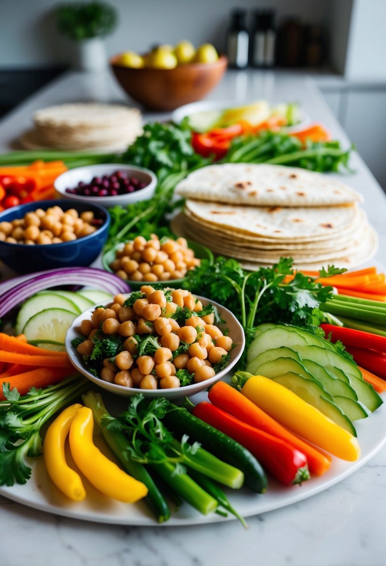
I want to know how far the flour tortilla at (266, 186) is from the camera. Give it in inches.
Approximately 38.2 inches.
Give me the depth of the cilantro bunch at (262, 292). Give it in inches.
Approximately 28.7 inches.
